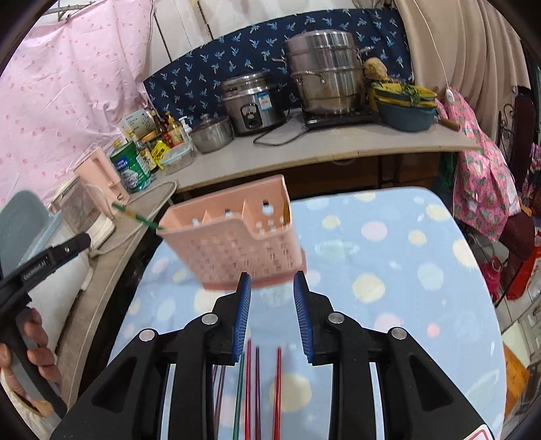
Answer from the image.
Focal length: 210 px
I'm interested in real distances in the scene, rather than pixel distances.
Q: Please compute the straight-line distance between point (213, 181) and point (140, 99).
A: 889 mm
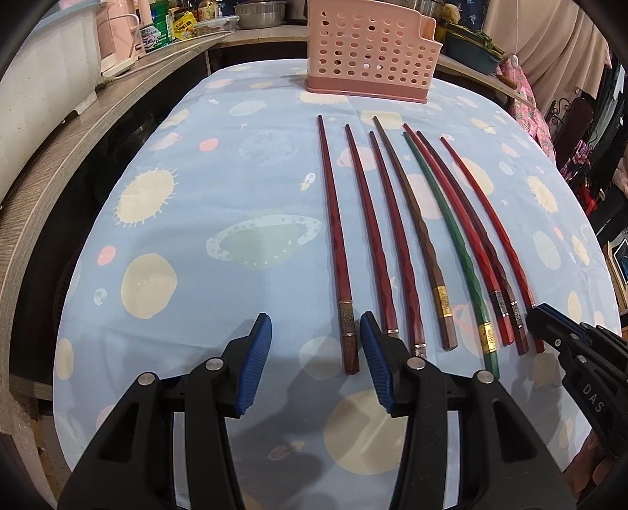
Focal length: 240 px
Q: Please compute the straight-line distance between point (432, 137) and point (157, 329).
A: 310 mm
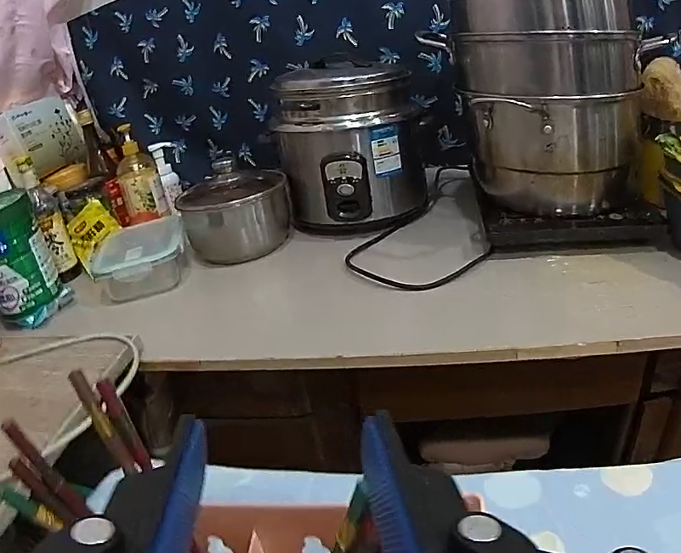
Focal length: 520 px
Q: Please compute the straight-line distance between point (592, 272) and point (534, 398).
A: 188 mm
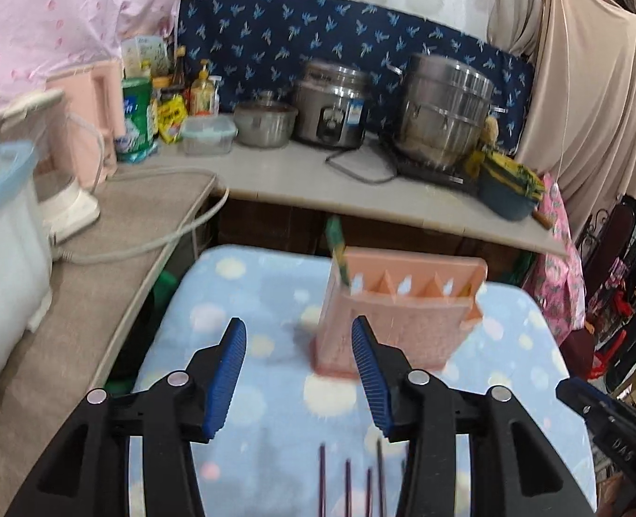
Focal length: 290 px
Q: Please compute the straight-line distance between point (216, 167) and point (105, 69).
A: 352 mm
